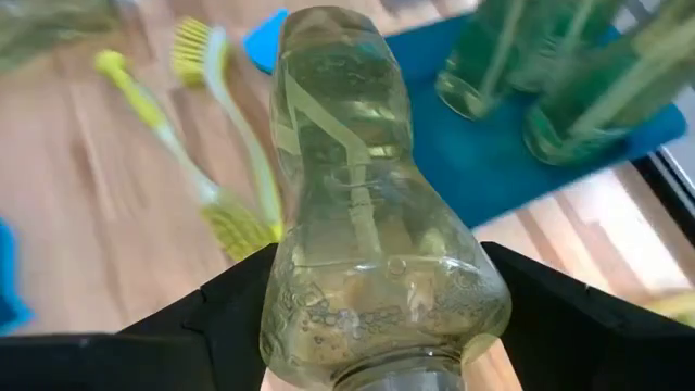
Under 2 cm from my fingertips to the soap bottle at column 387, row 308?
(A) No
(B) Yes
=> A
